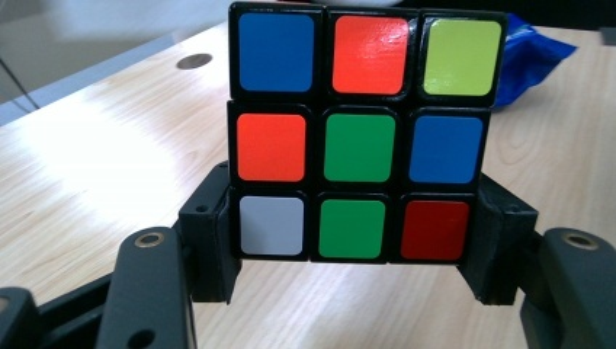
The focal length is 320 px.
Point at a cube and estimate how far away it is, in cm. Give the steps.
Position in the image: (355, 137)
Endpoints: (326, 147), (393, 149)
Apparent size = sqrt((393 - 326)**2 + (149 - 147)**2) = 67 px
Physical size ~ 1.7 cm
Depth = focal length * physical size / apparent size = 320 * 1.7 / 67 = 8.1 cm
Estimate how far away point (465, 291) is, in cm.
16.2
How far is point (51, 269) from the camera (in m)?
0.20
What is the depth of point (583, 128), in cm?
24.1
